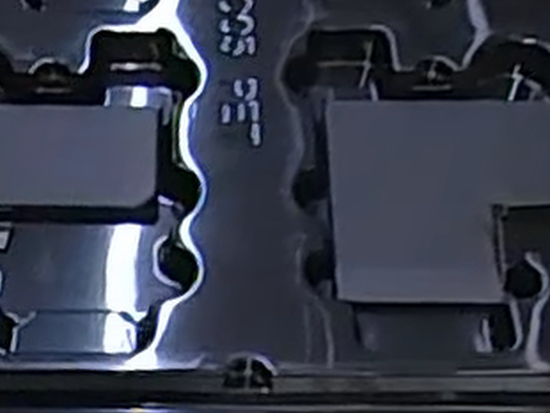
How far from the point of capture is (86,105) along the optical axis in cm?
28.5

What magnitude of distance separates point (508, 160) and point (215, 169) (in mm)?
72

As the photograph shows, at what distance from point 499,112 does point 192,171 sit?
8.1 centimetres

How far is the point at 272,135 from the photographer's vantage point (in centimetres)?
27.6

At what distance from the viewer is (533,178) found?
283mm

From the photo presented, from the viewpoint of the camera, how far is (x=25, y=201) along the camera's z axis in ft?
0.884

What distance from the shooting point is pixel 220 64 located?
0.947ft

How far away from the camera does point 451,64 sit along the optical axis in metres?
0.295

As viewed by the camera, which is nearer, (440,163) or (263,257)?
(263,257)

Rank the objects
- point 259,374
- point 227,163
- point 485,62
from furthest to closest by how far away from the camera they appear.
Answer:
point 485,62 → point 227,163 → point 259,374

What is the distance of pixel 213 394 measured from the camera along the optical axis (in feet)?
0.797

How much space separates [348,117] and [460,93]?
0.095ft

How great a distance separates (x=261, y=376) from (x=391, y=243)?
4.8 centimetres

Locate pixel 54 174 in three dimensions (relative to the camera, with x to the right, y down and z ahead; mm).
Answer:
(-53, -8, 273)

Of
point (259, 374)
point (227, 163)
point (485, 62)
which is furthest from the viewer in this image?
point (485, 62)

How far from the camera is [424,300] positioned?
0.262 meters

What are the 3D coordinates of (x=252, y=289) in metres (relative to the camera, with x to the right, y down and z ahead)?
(-0.005, 0.018, 0.247)

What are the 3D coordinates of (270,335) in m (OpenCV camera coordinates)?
(-0.001, 0.027, 0.241)

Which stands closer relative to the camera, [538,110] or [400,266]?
[400,266]

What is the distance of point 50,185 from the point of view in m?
0.271

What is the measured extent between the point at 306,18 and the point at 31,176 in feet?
0.271
